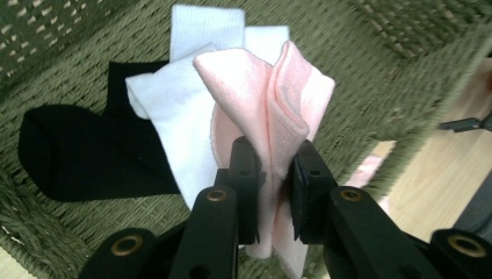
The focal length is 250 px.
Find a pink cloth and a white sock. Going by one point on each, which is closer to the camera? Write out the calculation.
Pink cloth: pixel (272, 99), depth ≈ 9.6 cm
White sock: pixel (203, 26), depth ≈ 24.0 cm
Depths: 9.6 < 24.0
Closer to the camera: pink cloth
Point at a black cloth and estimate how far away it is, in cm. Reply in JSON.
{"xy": [93, 155], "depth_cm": 20.8}
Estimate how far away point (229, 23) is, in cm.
24.3
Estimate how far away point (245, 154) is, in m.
0.09
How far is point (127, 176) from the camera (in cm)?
21.4
